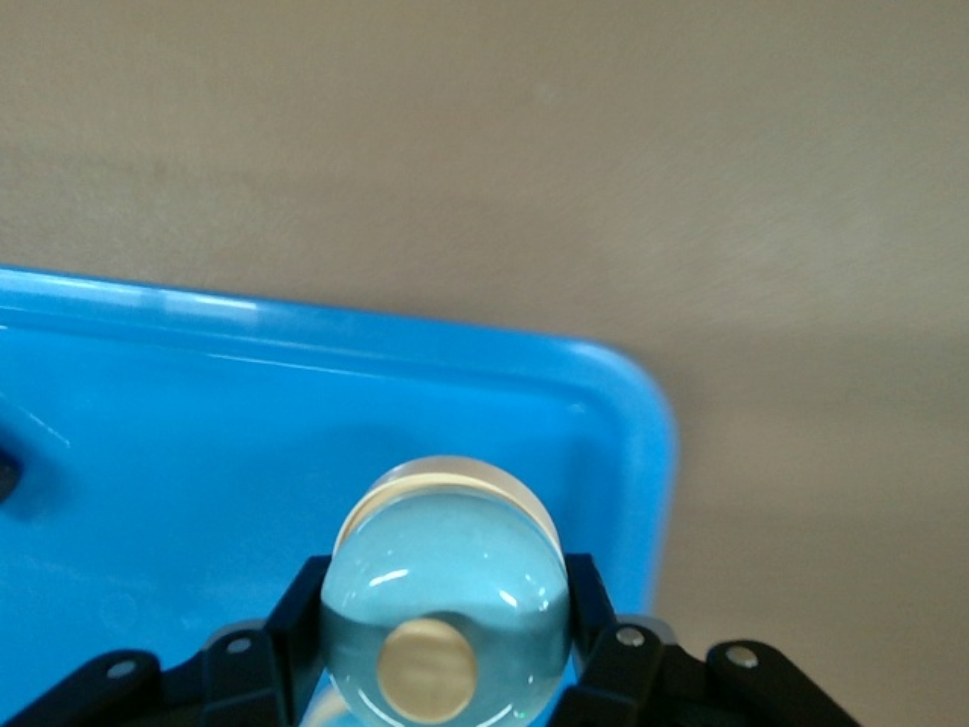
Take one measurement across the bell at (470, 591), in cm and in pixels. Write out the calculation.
True size ≈ 5.4 cm
Edges: (321, 591), (568, 591)
Size in the image = 568 - 321 = 247 px
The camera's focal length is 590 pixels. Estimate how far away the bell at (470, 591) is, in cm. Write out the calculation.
Depth = focal length × true size / size in the image = 590 × 5.4 / 247 = 12.9 cm
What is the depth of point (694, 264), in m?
0.207
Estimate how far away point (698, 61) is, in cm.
19.8
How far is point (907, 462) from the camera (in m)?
0.214
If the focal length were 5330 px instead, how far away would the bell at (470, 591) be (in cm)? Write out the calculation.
Depth = focal length × true size / size in the image = 5330 × 5.4 / 247 = 116.5 cm
